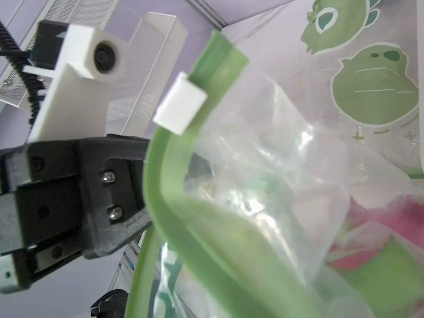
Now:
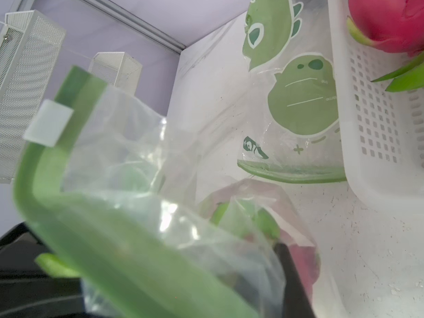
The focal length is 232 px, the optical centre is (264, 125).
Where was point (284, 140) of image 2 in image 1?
[342, 126]
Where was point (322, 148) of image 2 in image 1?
[384, 140]
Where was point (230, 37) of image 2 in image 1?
[280, 21]
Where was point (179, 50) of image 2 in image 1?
[220, 26]
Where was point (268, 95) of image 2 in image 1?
[334, 79]
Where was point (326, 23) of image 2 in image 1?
[406, 18]
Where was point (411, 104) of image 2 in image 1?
out of view
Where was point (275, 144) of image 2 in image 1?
[331, 128]
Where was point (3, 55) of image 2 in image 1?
out of view
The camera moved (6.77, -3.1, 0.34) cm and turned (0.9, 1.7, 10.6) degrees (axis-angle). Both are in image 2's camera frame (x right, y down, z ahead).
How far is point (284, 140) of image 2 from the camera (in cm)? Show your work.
Same point in image 1: (342, 126)
Lens distortion: small
With the camera's turn undone = (342, 126) rotated by (-0.9, -1.7, -10.6) degrees = (334, 116)
Disparity in x = 334 - 284 = 50 px
Pixels from centre = 334 - 264 = 70 px
Depth = (focal length × move right - pixels from centre × move ahead) / disparity = (232 × 6.77 - 70 × 0.34) / 50 = (1570.64 - 23.8) / 50 = 1546.84 / 50 = 30.9 cm
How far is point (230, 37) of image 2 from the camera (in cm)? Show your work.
Same point in image 1: (280, 21)
Lens distortion: small, but non-square pixels can throw off triangulation
Depth ≈ 62.8 cm
